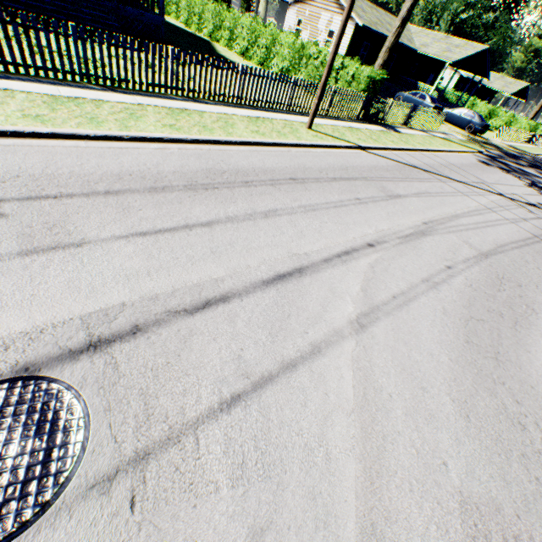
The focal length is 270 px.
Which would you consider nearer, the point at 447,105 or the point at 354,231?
the point at 354,231

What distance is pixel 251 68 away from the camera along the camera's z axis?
9.82m

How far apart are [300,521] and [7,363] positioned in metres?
2.77

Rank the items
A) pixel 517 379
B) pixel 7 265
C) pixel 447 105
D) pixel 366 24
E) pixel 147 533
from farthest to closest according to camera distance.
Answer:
pixel 447 105 → pixel 366 24 → pixel 517 379 → pixel 7 265 → pixel 147 533

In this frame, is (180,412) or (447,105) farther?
(447,105)

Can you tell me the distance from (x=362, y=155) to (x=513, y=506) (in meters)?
10.2

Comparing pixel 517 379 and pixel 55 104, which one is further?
pixel 55 104

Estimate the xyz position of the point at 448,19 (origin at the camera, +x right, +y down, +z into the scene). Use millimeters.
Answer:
(37604, -53399, 57438)

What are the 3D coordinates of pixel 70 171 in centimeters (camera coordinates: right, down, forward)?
(-339, -168, 459)

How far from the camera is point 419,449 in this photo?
2.77 meters

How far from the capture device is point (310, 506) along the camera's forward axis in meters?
2.20

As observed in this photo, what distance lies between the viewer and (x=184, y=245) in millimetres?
4020

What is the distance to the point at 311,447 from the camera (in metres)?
2.51

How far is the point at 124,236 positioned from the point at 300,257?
8.77ft

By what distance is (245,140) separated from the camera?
765 centimetres

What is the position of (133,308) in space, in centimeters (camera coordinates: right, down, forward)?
(-155, 42, 305)

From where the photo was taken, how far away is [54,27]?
660cm

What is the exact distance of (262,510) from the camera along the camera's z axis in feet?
6.89

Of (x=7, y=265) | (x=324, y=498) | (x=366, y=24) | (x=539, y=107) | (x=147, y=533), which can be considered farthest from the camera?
(x=539, y=107)

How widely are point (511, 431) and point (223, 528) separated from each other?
3.45m

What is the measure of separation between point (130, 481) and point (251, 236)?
136 inches

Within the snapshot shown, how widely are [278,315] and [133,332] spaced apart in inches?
66.5

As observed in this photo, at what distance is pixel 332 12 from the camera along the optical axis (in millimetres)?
26062
